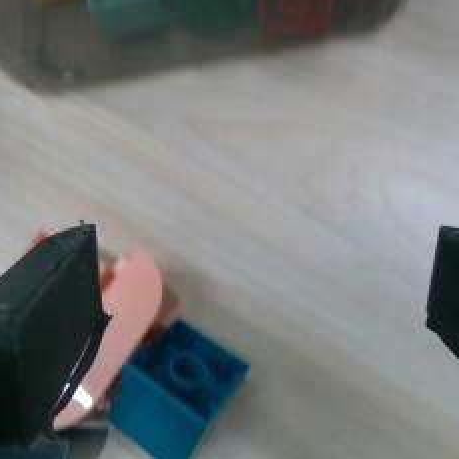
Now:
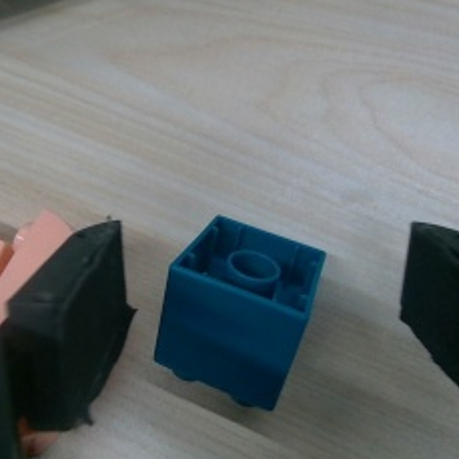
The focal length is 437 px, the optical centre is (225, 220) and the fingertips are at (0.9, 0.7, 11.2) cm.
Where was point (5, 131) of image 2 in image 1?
[103, 171]
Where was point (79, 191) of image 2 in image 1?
[155, 228]
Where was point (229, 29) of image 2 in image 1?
[283, 113]
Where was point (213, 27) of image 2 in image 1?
[271, 109]
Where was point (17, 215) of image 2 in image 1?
[109, 241]
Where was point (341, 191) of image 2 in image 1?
[353, 257]
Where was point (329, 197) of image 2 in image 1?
[343, 260]
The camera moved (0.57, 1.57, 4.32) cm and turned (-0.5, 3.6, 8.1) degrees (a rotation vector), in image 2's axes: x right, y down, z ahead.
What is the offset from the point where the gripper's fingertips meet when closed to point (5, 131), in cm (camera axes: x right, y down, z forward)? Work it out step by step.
Same point in image 1: (103, 171)
Lens distortion: small
Corrected for the turn = (103, 171) rotated by (0.5, -3.6, -8.1) degrees = (67, 186)
Parallax in x = 67 − 5 = 62 px
Pixels from centre = 67 − 225 = -158 px
Depth = (focal length × move right − pixels from centre × move ahead) / parallax = (437 × 0.57 − (-158) × 4.32) / 62 = (249.09 − (-682.56)) / 62 = 931.65 / 62 = 15.0 cm
Right of the camera = (x − centre x) × depth / focal length = (5 − 225) × 15.0 / 437 = -7.6 cm
Down from the camera = (y − centre y) × depth / focal length = (131 − 220) × 15.0 / 437 = -3.1 cm
Offset = (right, down, depth) − fingertips = (-7.6, -3.1, 15.0) − (0.9, 0.7, 11.2) = (-8.5, -3.8, 3.8) cm
Between the fingers? no
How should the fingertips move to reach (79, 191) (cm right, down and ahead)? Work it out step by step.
Same point in image 1: (155, 228)
Lens distortion: small
Corrected for the turn = (155, 228) rotated by (0.5, -3.6, -8.1) degrees = (128, 236)
Parallax in x = 128 − 79 = 49 px
Pixels from centre = 128 − 225 = -97 px
Depth = (focal length × move right − pixels from centre × move ahead) / parallax = (437 × 0.57 − (-97) × 4.32) / 49 = (249.09 − (-419.04)) / 49 = 668.13 / 49 = 13.6 cm
Right of the camera = (x − centre x) × depth / focal length = (79 − 225) × 13.6 / 437 = -4.5 cm
Down from the camera = (y − centre y) × depth / focal length = (191 − 220) × 13.6 / 437 = -0.9 cm
Offset = (right, down, depth) − fingertips = (-4.5, -0.9, 13.6) − (0.9, 0.7, 11.2) = (-5.4, -1.6, 2.4) cm
Between the fingers? no
